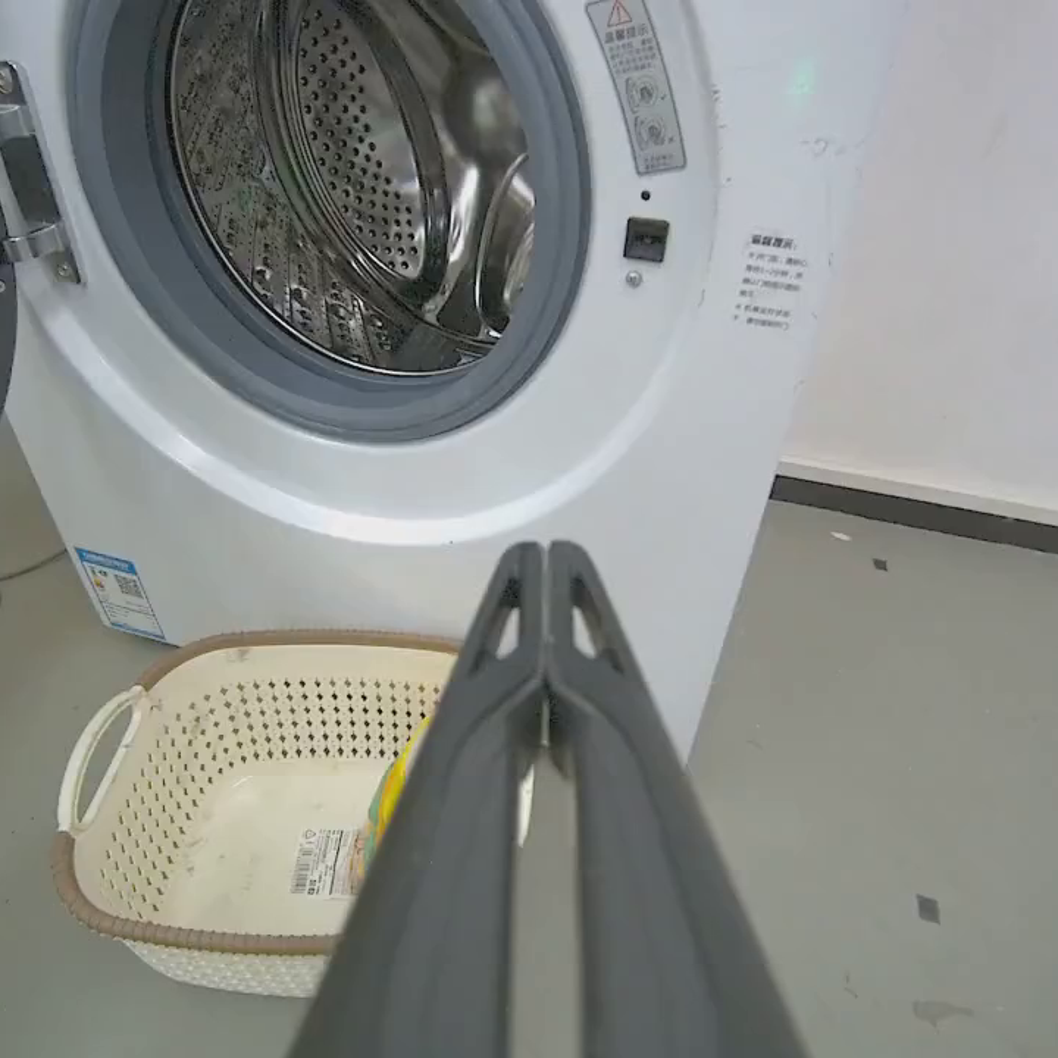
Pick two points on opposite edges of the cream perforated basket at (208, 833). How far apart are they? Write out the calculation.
Physical size ≈ 24.5 cm
Endpoints: (153, 966), (294, 633)
Apparent size = sqrt((294 - 153)^2 + (966 - 633)^2) = 362 px
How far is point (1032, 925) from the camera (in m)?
0.571
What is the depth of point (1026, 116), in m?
0.692
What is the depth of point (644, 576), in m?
0.504
